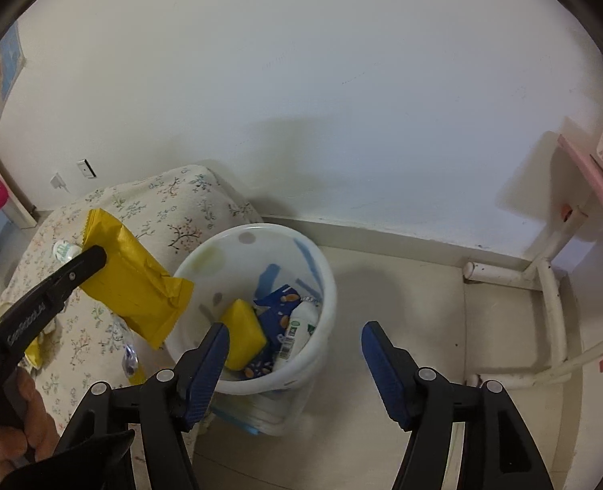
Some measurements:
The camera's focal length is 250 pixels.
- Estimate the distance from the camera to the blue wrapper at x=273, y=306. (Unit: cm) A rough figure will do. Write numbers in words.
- Thirty-four centimetres
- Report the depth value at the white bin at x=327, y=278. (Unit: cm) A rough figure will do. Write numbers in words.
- Twenty-three centimetres
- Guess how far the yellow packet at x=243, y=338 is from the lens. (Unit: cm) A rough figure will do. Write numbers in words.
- Twenty-seven centimetres
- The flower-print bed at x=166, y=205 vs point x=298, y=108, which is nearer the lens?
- The flower-print bed at x=166, y=205
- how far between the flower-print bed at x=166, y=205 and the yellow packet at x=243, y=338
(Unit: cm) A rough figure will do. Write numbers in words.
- Twenty-one centimetres
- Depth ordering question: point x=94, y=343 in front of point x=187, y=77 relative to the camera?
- Yes
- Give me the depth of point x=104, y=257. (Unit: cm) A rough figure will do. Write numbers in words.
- Fifteen centimetres
